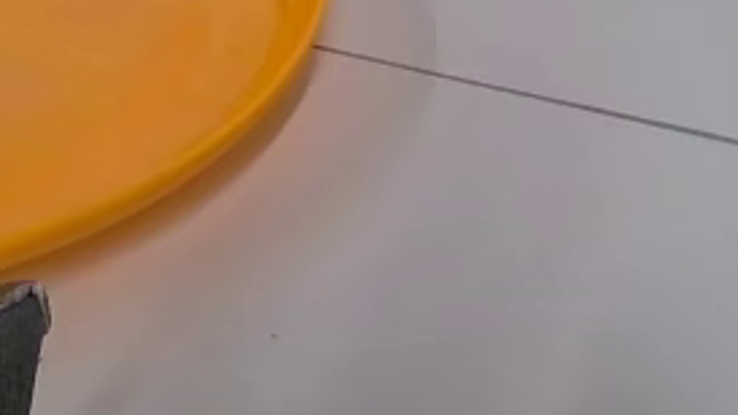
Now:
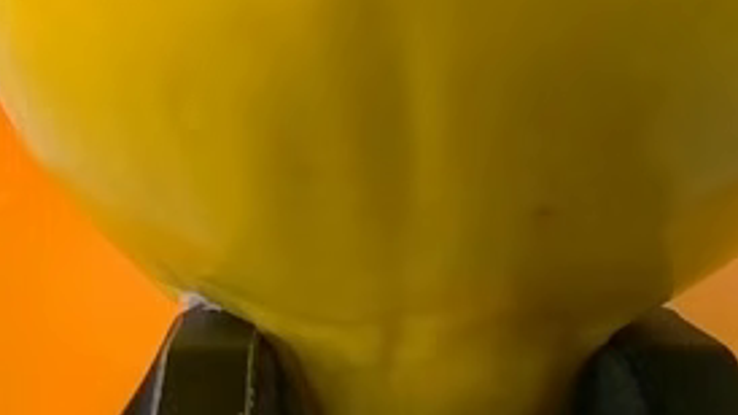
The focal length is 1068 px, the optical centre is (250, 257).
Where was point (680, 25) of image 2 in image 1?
out of view
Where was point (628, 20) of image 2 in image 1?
out of view
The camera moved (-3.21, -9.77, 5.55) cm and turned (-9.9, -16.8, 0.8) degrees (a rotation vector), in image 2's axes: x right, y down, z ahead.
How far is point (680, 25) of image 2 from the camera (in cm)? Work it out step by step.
Same point in image 1: out of view, so can't triangulate
Depth by eye ≈ 5.4 cm
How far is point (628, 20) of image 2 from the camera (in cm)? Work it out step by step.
Same point in image 1: out of view, so can't triangulate
Depth by eye ≈ 5.4 cm
